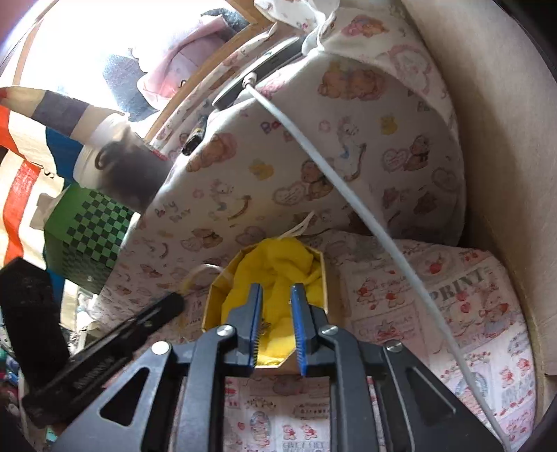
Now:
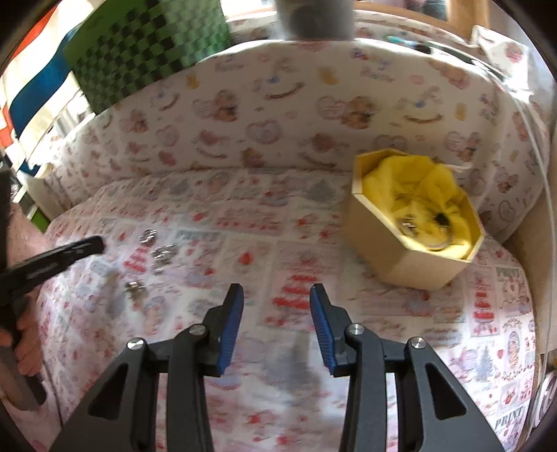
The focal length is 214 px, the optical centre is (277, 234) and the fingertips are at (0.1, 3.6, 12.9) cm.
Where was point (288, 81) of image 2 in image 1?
[159, 245]
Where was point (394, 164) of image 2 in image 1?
[248, 262]
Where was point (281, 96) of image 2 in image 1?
[165, 253]
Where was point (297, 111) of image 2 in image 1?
[181, 256]
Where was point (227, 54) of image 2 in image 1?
[123, 247]
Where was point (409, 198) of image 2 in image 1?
[273, 285]
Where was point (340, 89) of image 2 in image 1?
[180, 235]
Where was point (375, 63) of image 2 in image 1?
[170, 209]
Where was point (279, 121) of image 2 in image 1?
[180, 266]
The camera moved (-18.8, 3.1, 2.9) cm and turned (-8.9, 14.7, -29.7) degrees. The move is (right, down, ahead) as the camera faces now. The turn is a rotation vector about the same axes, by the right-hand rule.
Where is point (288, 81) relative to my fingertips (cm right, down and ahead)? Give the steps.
Same point in image 1: (159, 245)
Lens distortion: too large to triangulate
Depth by eye: about 15.4 cm
Right of the camera: about 1.0 cm
Down from the camera: about -13.6 cm
Offset = (right, down, depth) - fingertips = (1.0, -13.6, 15.4) - (0.1, 3.6, 12.9) = (0.9, -17.2, 2.5) cm
Between the fingers? no
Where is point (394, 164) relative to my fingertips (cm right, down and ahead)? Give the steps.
Same point in image 1: (248, 262)
Lens distortion: too large to triangulate
Depth by eye: about 16.3 cm
Right of the camera: about 10.6 cm
Down from the camera: about -6.3 cm
Offset = (right, down, depth) - fingertips = (10.6, -6.3, 16.3) - (0.1, 3.6, 12.9) = (10.5, -9.9, 3.4) cm
Between the fingers? no
